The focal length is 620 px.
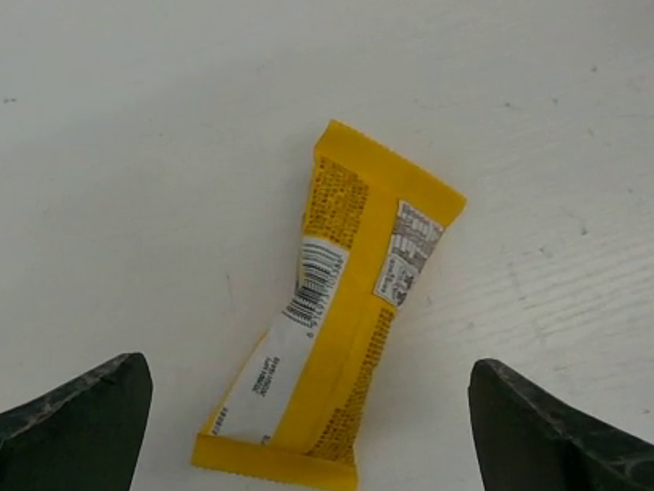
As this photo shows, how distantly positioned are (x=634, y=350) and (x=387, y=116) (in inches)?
5.38

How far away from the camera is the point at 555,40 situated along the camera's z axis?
264 millimetres

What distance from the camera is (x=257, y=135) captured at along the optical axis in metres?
0.274

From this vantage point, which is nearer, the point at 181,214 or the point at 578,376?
the point at 578,376

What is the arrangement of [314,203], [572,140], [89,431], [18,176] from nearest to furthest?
[89,431]
[314,203]
[572,140]
[18,176]

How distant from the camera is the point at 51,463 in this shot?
3.83 inches

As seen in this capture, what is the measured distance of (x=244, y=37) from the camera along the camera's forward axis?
0.284 m

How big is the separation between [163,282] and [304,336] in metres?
0.081

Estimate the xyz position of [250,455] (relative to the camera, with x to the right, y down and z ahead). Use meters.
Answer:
(-0.028, 0.078, 0.224)

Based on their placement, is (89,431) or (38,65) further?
(38,65)

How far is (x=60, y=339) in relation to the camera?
0.884ft

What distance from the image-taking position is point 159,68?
287mm

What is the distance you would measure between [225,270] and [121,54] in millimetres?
113

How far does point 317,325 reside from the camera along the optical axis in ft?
0.720

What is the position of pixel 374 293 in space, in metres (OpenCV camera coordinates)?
(0.017, 0.018, 0.226)

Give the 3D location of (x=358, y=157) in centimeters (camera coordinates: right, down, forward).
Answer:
(1.2, -3.2, 23.6)

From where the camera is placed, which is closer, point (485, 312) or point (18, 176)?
point (485, 312)

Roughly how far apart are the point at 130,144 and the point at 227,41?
2.47 inches

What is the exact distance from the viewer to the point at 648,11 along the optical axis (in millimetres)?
261

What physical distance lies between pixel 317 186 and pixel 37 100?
0.151 m

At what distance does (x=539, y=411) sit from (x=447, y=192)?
155mm

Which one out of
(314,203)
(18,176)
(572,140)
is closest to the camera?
(314,203)

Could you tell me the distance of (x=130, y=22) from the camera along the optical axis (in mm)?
293
